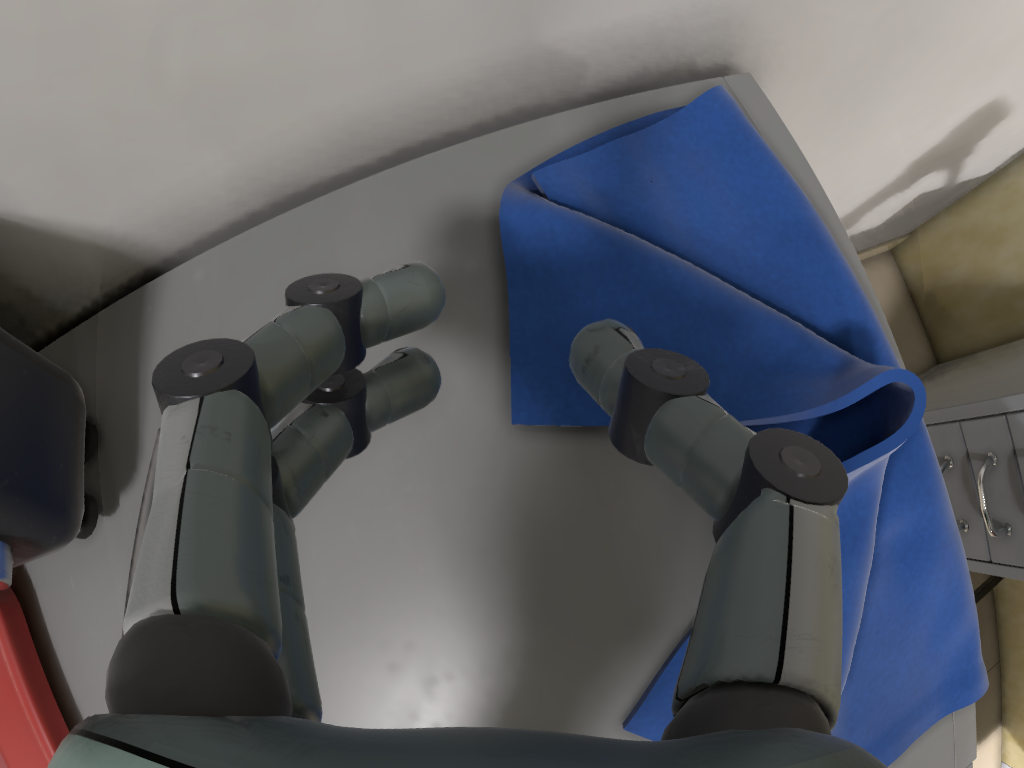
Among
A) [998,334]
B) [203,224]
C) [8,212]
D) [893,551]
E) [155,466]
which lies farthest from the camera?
[998,334]

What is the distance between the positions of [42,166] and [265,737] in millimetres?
206

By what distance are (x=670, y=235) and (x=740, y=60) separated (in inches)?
5.09

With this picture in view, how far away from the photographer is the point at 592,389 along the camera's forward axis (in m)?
0.117

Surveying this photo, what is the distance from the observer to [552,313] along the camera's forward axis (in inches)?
7.53

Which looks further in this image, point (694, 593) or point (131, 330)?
point (131, 330)

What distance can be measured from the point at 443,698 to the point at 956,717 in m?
0.262

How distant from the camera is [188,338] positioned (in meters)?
0.207

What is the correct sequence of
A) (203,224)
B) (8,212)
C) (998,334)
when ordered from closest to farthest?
(8,212), (203,224), (998,334)

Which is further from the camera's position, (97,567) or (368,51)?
(97,567)

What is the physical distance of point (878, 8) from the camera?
0.189 metres

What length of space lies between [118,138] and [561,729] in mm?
277

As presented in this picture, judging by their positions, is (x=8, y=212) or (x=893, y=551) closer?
(x=8, y=212)

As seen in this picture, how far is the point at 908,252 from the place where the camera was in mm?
970

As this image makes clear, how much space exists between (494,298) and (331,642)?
0.153 m

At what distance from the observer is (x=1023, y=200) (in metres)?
0.596

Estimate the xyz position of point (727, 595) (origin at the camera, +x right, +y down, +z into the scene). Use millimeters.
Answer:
(28, 28, 62)

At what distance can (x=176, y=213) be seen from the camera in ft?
0.631

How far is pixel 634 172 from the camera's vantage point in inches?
7.86

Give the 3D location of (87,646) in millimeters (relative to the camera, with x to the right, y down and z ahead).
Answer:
(-218, 135, 186)

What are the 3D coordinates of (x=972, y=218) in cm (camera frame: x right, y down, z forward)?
(92.3, -33.2, 74.1)

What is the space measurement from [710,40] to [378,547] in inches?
10.60

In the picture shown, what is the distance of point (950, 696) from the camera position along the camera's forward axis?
0.157m
